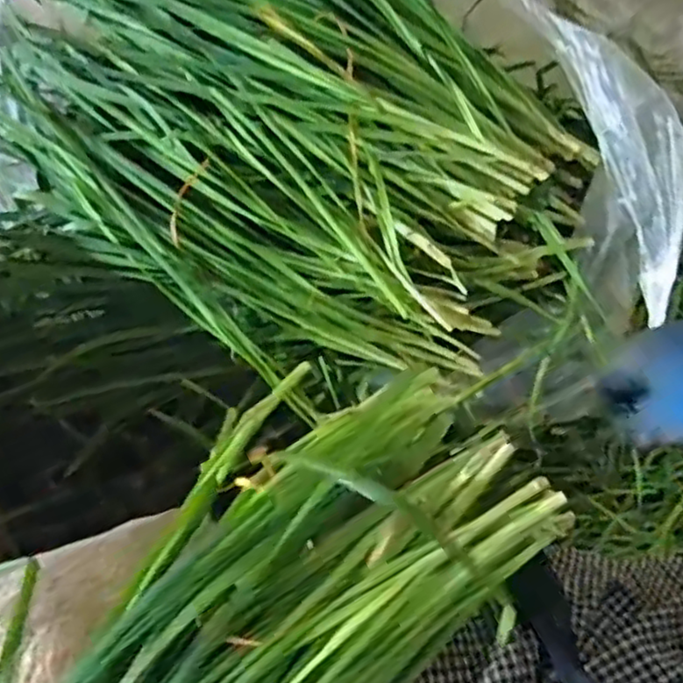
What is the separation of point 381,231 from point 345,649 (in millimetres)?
309

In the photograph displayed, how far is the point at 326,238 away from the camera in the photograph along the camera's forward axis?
518 mm

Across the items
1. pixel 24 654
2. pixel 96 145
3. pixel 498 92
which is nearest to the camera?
pixel 24 654

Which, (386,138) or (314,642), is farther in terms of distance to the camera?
(386,138)

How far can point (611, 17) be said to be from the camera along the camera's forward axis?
108.7 cm

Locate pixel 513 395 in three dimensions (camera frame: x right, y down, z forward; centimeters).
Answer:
(14.5, 4.5, 56.1)

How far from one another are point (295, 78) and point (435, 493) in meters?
0.345

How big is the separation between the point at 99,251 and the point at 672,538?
687 millimetres

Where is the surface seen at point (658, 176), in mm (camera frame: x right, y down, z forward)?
(265, -138, 552)

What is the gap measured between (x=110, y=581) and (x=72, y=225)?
11.52 inches

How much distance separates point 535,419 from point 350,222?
22.9 cm

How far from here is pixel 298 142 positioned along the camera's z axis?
508 millimetres

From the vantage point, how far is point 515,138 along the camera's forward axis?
549 mm

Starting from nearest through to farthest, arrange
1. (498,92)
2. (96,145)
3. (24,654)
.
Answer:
(24,654)
(96,145)
(498,92)

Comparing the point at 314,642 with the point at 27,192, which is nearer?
the point at 314,642

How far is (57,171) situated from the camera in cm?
50.7

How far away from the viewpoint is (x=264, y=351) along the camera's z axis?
0.550m

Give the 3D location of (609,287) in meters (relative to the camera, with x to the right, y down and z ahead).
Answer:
(0.229, -0.047, 0.567)

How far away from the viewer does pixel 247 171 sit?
0.515 metres

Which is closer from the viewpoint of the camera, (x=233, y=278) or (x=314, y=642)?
(x=314, y=642)

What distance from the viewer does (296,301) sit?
1.697 feet

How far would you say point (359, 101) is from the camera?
0.511 meters

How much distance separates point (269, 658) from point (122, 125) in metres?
0.397
